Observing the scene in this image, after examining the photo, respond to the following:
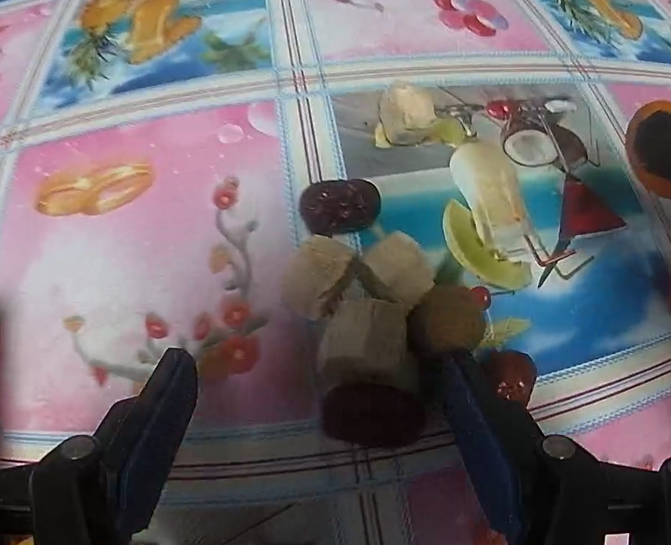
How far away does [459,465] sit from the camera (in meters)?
0.124

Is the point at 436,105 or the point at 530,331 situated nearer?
the point at 530,331

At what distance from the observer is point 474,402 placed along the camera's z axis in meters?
0.096

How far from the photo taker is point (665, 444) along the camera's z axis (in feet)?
0.403

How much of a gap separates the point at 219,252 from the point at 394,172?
70 mm

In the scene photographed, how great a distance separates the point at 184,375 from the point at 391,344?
0.176 ft

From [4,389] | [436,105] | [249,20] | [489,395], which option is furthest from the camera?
[249,20]

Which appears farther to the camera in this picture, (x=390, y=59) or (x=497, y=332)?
(x=390, y=59)

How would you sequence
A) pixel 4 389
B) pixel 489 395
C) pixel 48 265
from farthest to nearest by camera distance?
pixel 48 265, pixel 4 389, pixel 489 395

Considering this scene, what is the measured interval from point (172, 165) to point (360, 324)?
101 millimetres

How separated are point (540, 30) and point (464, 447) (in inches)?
8.83

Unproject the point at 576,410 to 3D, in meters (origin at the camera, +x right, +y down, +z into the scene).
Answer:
(0.078, 0.046, 0.130)

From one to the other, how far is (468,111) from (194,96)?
11.9cm

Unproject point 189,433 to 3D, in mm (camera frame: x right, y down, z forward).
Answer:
(-43, 49, 128)

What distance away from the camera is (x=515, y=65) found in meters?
0.197

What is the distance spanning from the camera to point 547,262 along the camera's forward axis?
153 mm

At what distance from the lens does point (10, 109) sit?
18.5cm

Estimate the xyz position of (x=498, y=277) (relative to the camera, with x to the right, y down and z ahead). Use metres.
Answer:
(0.055, 0.002, 0.150)

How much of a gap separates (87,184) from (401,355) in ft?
0.453

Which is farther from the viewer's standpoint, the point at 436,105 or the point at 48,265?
the point at 436,105

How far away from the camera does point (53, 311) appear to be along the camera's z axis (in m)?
0.142

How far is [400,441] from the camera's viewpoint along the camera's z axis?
0.120 m

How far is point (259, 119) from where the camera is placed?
177 millimetres
